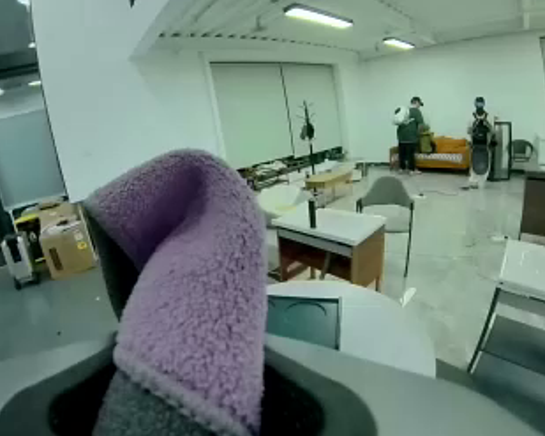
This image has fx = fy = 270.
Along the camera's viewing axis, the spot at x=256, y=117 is 454.3 cm out.
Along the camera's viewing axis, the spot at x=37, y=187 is 248.2 cm out.
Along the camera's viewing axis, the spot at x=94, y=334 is 141.4 cm out.
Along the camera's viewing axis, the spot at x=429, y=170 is 548.5 cm out.
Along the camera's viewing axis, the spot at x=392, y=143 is 572.4 cm out.
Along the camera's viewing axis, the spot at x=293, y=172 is 507.8 cm out.
